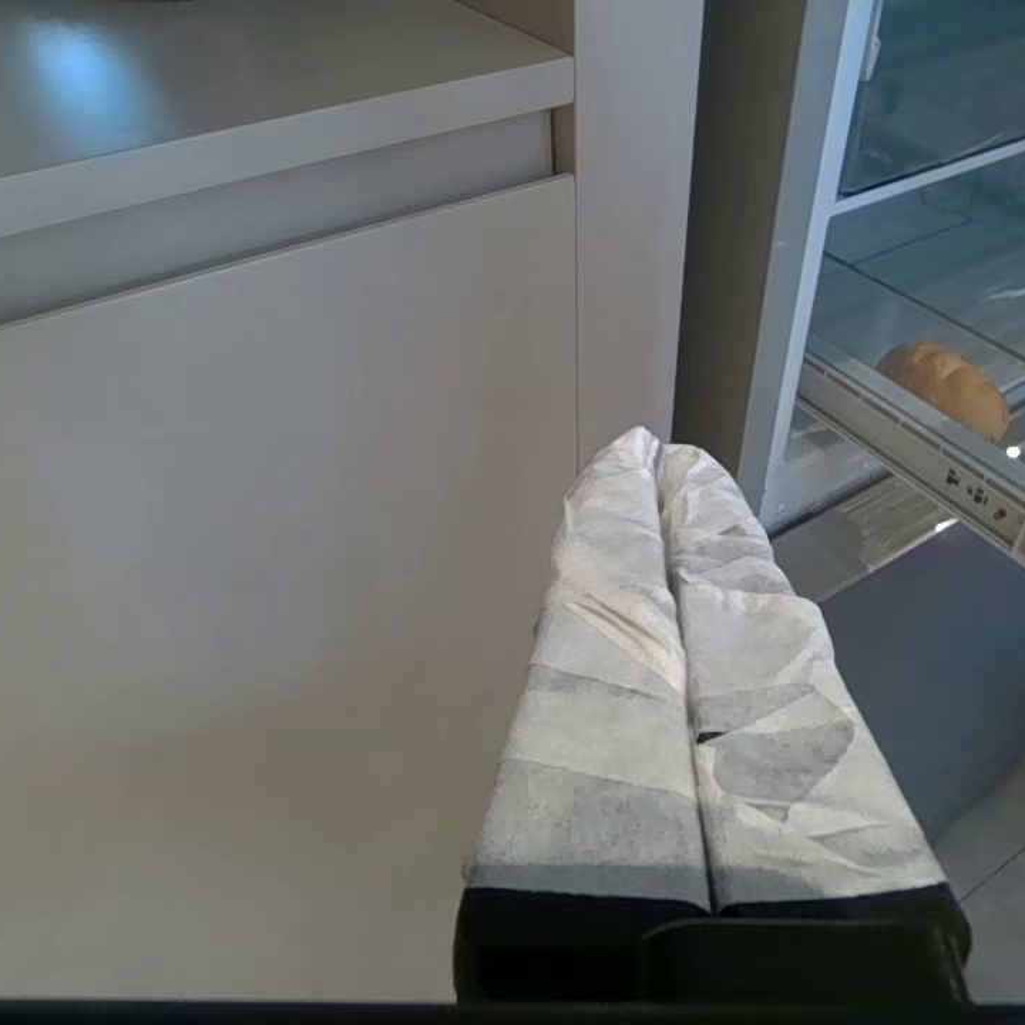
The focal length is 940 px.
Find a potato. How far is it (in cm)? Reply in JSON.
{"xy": [924, 365], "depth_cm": 60.1}
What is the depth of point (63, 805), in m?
0.473
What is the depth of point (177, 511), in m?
0.409
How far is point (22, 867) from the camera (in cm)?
48.5
